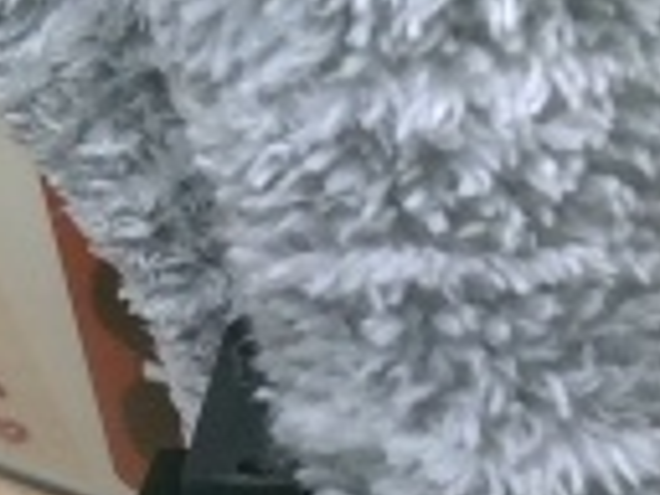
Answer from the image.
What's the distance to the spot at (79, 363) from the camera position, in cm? 19.8 centimeters.
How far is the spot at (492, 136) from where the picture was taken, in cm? 6.9 centimeters.
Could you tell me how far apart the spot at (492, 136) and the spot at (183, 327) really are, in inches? 1.7 inches.
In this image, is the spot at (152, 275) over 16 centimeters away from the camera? No.
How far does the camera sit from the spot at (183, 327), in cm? 10.1 centimeters.
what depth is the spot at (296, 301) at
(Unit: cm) 7.5 centimeters.
